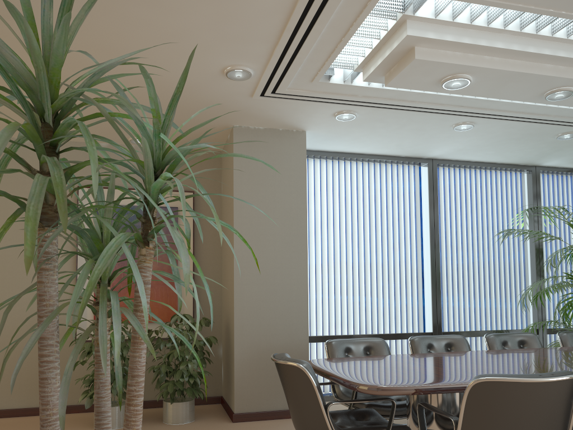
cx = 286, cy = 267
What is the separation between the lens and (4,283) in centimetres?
534

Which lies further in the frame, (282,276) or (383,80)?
(282,276)

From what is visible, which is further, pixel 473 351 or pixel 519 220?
pixel 519 220

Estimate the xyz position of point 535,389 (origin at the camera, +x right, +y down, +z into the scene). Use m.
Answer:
(1.19, 0.58, 2.36)

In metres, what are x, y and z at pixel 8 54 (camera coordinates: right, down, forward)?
(-0.59, -0.45, 1.05)

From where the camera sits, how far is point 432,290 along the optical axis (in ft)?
20.8

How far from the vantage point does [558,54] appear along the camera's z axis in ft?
11.5

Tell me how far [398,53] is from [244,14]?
1108mm

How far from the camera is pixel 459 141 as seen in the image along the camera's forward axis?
19.0 feet

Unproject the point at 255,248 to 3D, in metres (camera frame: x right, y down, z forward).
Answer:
(-0.32, -0.19, 5.12)

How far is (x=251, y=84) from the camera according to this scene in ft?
13.7

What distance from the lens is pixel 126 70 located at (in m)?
3.89

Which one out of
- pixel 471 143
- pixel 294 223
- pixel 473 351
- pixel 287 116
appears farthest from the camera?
pixel 471 143

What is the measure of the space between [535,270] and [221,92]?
496 cm

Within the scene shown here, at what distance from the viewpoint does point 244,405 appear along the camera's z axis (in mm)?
4992

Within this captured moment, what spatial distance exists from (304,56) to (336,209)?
2.71 m

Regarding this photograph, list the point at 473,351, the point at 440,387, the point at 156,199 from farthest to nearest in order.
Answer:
the point at 473,351
the point at 440,387
the point at 156,199

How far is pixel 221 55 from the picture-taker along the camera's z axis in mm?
3655

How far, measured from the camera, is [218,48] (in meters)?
3.57

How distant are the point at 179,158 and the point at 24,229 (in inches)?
16.0

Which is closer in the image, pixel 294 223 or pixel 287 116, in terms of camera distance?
pixel 287 116

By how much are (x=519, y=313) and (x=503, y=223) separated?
4.17 ft

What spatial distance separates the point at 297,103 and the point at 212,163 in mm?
1757
